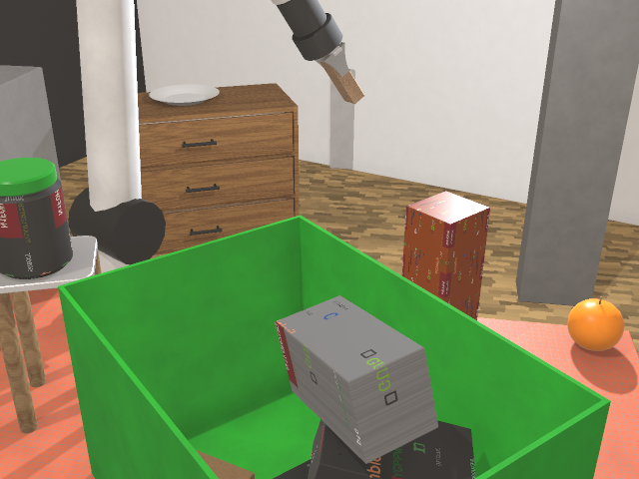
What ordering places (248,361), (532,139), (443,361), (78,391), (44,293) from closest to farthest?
1. (443,361)
2. (78,391)
3. (248,361)
4. (44,293)
5. (532,139)

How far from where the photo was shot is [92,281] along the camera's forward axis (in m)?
0.657

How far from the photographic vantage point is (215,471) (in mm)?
708

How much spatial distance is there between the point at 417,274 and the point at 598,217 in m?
1.878

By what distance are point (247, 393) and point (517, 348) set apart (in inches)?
14.39

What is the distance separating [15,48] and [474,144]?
2.314 m

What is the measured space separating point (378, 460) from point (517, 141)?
3129 millimetres

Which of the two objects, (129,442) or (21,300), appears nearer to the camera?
(129,442)

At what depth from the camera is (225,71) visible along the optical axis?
163.14 inches

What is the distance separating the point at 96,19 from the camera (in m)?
0.833

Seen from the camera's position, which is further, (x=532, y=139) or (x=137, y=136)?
(x=532, y=139)

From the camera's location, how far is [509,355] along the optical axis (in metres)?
0.568

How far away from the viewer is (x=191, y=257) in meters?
0.712

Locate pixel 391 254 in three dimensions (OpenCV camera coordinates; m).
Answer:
(0.308, 0.066, 3.094)

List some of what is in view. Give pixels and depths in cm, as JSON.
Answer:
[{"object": "box", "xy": [344, 84], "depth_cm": 124.5}]

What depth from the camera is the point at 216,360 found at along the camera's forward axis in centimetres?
77.9

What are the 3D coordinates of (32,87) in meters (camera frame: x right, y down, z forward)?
(-0.929, -0.493, 2.357)

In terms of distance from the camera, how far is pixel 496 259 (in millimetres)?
3056
